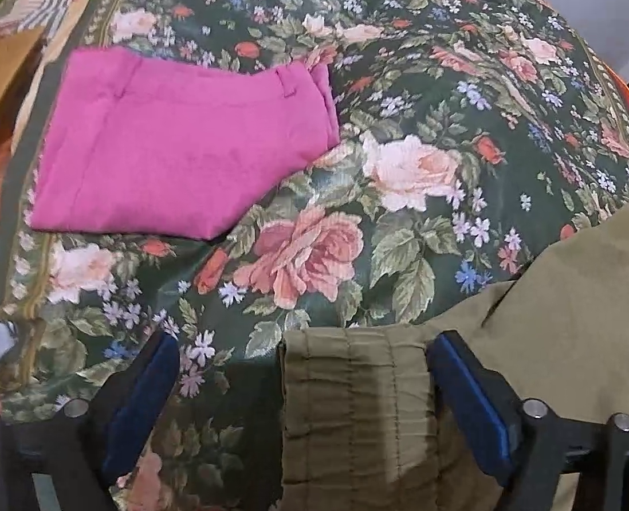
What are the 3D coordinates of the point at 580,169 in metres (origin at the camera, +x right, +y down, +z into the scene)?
(0.258, -0.079, 0.261)

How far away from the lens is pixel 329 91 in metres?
0.264

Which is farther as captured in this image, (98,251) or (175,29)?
(175,29)

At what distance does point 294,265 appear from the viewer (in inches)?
6.21

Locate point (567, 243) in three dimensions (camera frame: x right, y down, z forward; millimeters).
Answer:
(151, -6, 171)

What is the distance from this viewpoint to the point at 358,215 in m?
0.168

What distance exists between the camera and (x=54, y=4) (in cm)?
39.7

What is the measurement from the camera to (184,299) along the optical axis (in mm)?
218

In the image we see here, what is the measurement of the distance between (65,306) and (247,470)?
5.83 inches

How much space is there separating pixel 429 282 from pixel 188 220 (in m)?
0.167

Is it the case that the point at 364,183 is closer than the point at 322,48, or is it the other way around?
the point at 364,183

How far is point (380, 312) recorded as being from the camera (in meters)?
0.155

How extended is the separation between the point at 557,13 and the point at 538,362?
0.563 m

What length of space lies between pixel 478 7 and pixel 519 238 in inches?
15.85

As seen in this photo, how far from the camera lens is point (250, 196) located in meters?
0.251

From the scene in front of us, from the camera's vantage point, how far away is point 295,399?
0.106 m

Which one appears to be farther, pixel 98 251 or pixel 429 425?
pixel 98 251
